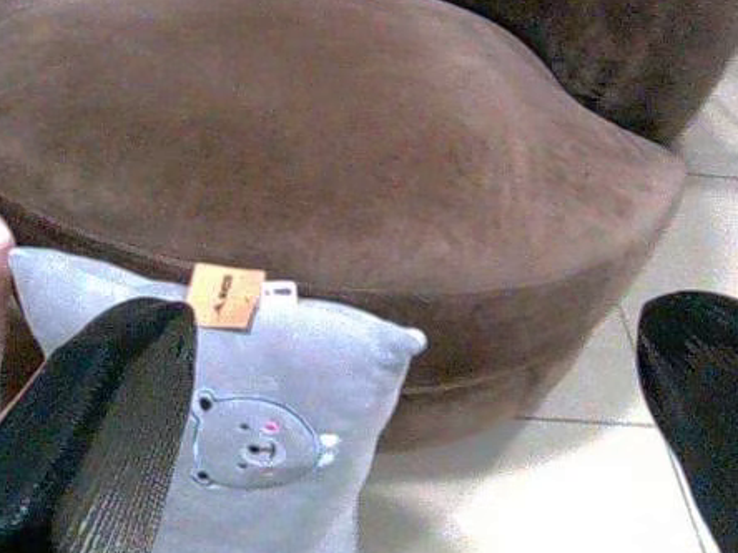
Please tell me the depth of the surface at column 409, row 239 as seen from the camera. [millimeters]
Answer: Depth: 538 mm.
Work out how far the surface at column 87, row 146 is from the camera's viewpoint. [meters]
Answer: The camera is 0.556 m from the surface at column 87, row 146.
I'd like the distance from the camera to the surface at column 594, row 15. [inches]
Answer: Around 26.3 in.
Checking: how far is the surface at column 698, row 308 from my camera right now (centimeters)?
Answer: 8.7 cm.
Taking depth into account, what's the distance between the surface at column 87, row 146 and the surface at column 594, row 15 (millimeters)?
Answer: Estimated: 495 mm.
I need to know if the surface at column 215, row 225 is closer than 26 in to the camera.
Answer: Yes
